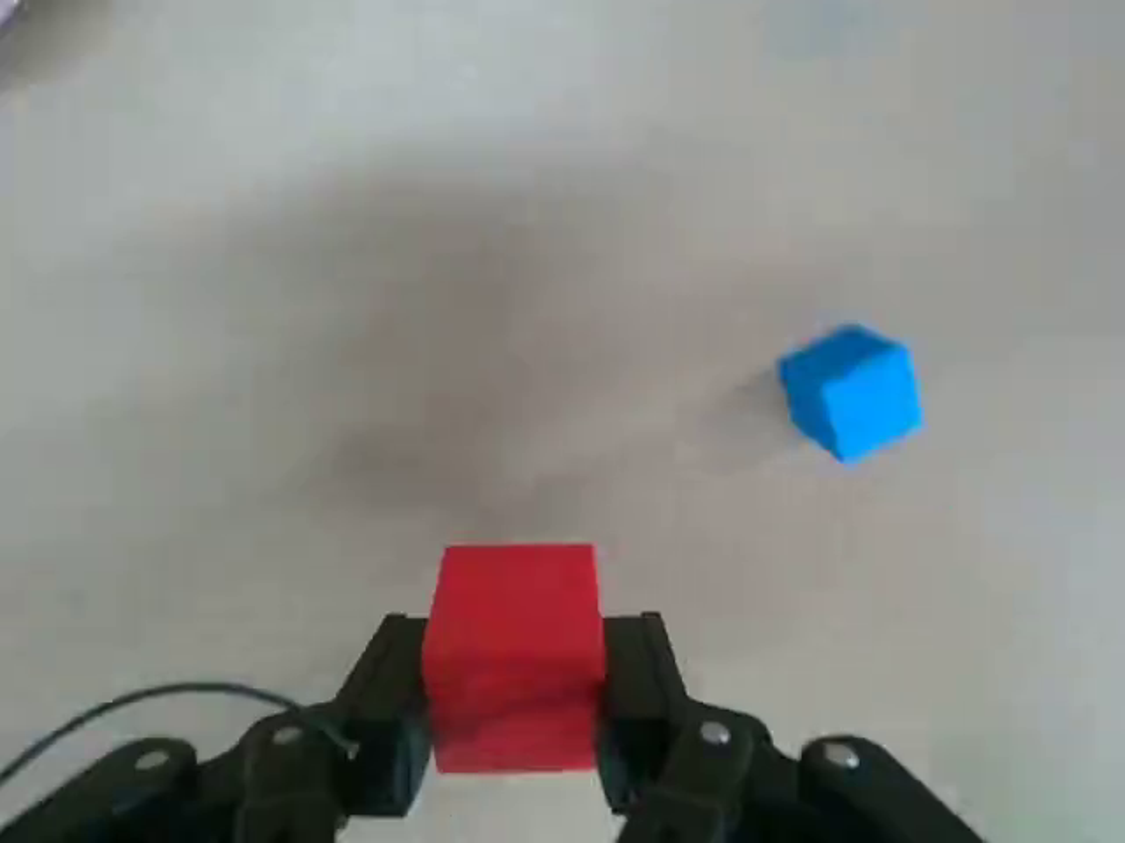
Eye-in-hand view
How far back from the lens is the blue magnetic block at (x=853, y=392), in inches?
9.7 inches
How wide is the blue magnetic block at (x=853, y=392), so I know how far to open the claw, in inches?
2.1 inches
